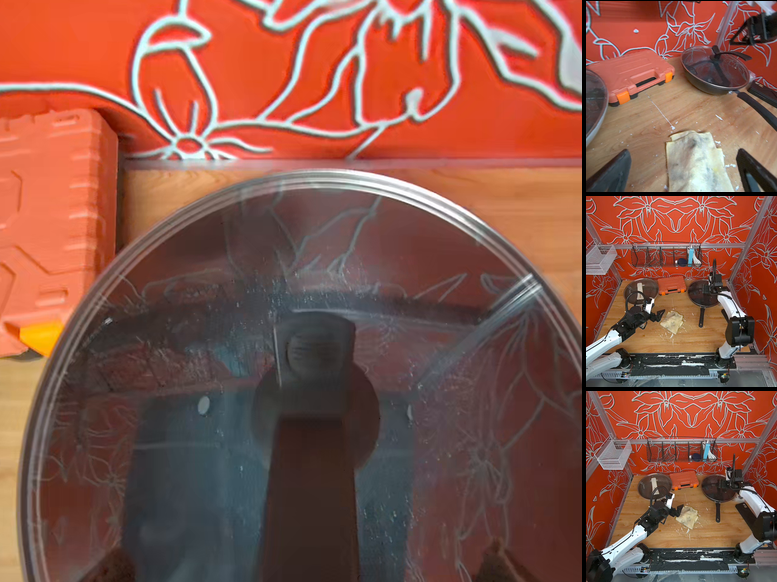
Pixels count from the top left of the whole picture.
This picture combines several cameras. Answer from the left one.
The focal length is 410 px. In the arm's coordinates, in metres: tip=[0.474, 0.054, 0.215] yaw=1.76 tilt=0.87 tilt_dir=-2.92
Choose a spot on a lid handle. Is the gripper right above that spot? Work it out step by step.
Lid handle: pixel (306, 487)
Spot straight below the gripper: (316, 559)
Offset right in the picture ≈ -0.003 m
Offset up in the picture ≈ 0.020 m
Picture right, in the arm's axes = (cos(yaw), sin(yaw)) = (cos(1.76), sin(1.76)) = (-0.188, 0.982)
Picture up, in the arm's axes = (-sin(yaw), cos(yaw)) = (-0.982, -0.188)
Move = offset right × picture right + offset up × picture up = -0.003 × (-0.188, 0.982) + 0.020 × (-0.982, -0.188) = (-0.019, -0.007) m
New position = tip + move = (0.474, 0.054) + (-0.019, -0.007) = (0.455, 0.047) m
Distance to move = √((-0.019)² + (-0.007)²) = 0.02025 m
Lined up (within 0.02 m)? 0.02025 ≥ 0.02, so no
